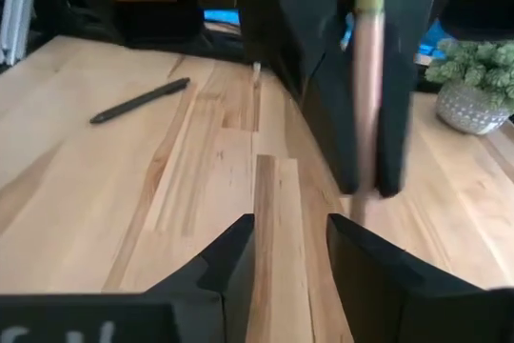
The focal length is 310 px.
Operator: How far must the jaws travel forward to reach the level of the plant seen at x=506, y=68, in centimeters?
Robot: Roughly 28.2 centimeters.
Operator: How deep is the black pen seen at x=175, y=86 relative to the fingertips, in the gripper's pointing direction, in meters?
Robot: Roughly 0.315 meters.
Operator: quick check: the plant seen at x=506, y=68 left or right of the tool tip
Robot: Right.
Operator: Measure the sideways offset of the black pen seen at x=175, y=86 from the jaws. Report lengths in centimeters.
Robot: 13.0 centimeters to the left.
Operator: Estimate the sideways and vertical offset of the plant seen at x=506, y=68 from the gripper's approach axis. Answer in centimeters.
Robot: 27.0 centimeters to the right and 4.3 centimeters up.
